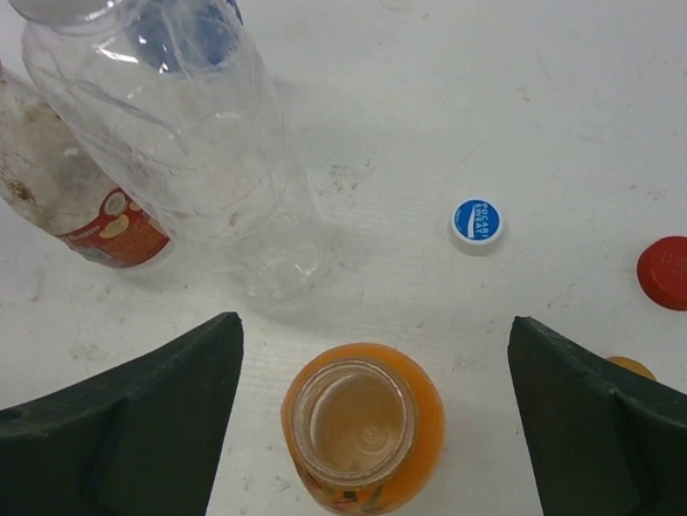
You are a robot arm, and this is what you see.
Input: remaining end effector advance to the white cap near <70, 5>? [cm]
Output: 3.4 cm in the pointing direction.
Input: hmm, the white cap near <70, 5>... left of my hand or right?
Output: Going by the photo, left.
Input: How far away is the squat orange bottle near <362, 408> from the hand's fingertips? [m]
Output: The fingertips are 0.031 m from the squat orange bottle near <362, 408>.
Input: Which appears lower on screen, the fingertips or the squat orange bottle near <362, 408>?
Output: In the picture, the squat orange bottle near <362, 408> appears lower than the fingertips.
